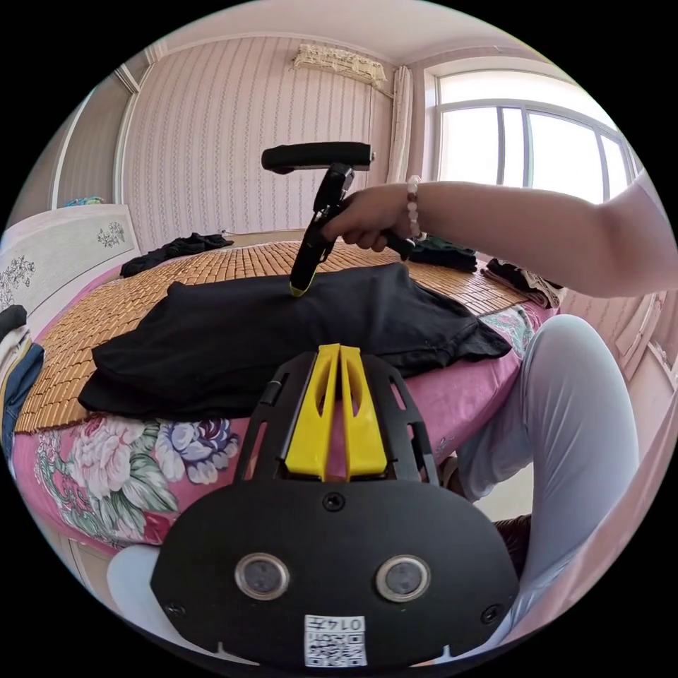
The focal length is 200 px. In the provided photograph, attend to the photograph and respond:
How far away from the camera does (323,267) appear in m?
0.627

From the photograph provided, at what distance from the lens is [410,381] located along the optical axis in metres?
0.226

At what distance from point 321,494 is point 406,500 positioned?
25mm

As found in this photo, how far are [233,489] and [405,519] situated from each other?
5.1 cm

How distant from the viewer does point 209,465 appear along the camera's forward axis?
0.124 m

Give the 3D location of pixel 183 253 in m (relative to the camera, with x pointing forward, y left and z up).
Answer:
(0.951, 1.016, 0.592)

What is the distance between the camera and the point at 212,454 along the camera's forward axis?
0.431 ft

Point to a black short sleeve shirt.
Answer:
(296,325)

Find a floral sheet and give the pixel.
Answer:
(120, 459)

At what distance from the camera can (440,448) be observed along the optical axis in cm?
20.4

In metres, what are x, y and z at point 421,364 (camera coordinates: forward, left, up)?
(0.230, -0.097, -0.024)

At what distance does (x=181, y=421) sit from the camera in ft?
0.475

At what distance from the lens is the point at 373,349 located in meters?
0.238

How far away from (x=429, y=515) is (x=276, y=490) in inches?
1.76

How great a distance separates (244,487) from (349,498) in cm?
3.2

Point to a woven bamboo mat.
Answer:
[233,265]

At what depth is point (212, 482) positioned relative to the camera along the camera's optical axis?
11.6 centimetres
